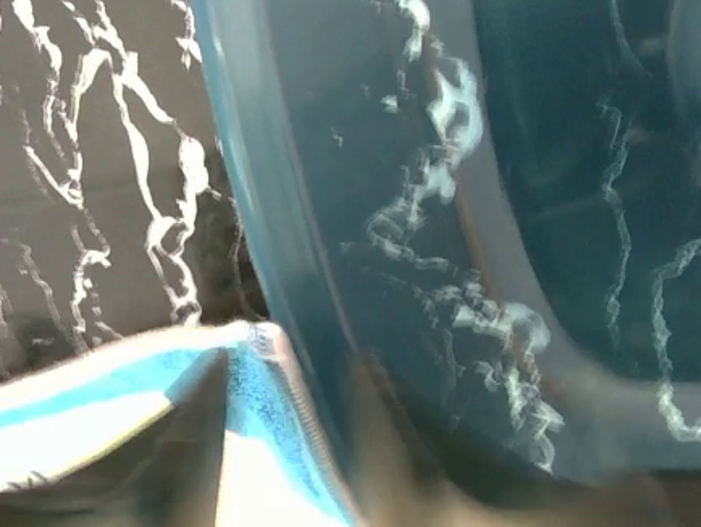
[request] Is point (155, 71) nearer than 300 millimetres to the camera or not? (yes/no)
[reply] yes
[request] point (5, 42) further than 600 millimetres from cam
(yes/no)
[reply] no
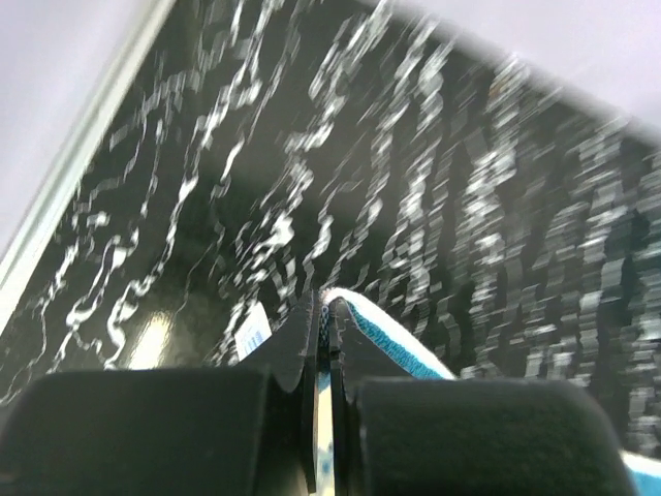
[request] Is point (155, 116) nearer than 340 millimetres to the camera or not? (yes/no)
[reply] no
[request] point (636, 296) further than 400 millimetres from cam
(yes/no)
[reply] yes
